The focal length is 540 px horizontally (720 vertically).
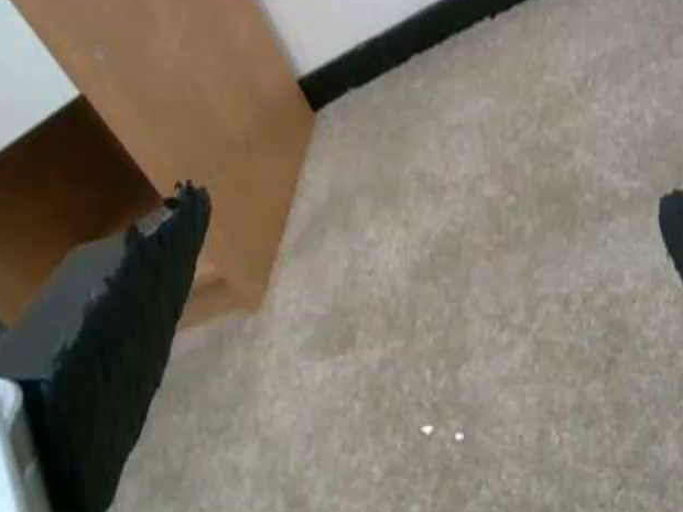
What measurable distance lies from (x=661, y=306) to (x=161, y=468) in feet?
1.733

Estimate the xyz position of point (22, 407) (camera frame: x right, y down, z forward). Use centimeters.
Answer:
(-4.2, 1.5, 7.5)

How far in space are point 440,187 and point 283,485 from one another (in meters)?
0.293

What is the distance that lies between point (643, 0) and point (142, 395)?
662mm

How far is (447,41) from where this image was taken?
780 millimetres

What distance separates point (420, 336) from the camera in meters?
0.513

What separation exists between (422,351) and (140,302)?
425 mm

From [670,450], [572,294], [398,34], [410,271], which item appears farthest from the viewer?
[398,34]

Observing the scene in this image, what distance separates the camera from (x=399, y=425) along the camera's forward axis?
47.5 centimetres

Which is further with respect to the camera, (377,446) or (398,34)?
(398,34)

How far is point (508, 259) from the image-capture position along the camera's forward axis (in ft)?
1.642

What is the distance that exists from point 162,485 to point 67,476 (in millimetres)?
580

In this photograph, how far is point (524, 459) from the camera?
394 millimetres

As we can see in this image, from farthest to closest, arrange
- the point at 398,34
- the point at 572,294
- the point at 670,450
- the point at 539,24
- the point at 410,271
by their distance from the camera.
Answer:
the point at 398,34, the point at 539,24, the point at 410,271, the point at 572,294, the point at 670,450

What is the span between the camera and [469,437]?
1.409 feet

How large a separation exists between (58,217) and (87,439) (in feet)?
3.020

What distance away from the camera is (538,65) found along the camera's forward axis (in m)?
0.629

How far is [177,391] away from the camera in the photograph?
69.4 centimetres

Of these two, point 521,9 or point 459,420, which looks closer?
point 459,420

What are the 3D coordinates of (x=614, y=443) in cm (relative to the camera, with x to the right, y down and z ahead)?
(18.9, 9.8, 36.1)

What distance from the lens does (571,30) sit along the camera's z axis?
2.057ft

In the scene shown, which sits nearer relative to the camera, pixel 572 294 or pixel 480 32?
pixel 572 294

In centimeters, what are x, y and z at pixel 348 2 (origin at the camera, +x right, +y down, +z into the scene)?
(1.2, -28.4, 78.3)
